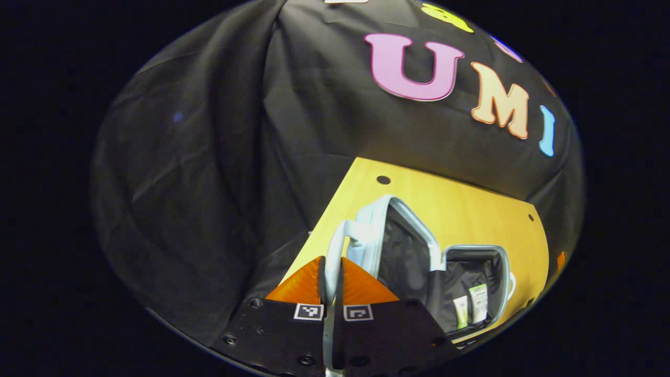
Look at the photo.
i need the depth for pixel x=293, y=211
Report lengths in mm. Just the number.
939
i need the depth for the lid handle located at x=335, y=246
Report lengths in mm. Just the number.
138
i need the depth for pixel x=265, y=84
Report lengths in mm. Just the number.
506
i need the depth for pixel x=280, y=224
Report lengths in mm. Just the number.
877
i need the depth for pixel x=384, y=306
Report lengths in mm. Just the number.
64
